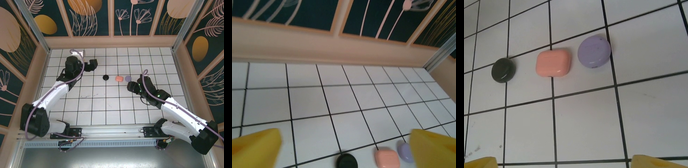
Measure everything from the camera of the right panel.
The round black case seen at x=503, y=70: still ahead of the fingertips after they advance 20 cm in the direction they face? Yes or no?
Yes
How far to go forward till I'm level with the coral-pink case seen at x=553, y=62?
Approximately 21.7 cm
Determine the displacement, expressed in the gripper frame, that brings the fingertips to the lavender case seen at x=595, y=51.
4.8 cm to the right, 1.4 cm up, 19.8 cm forward
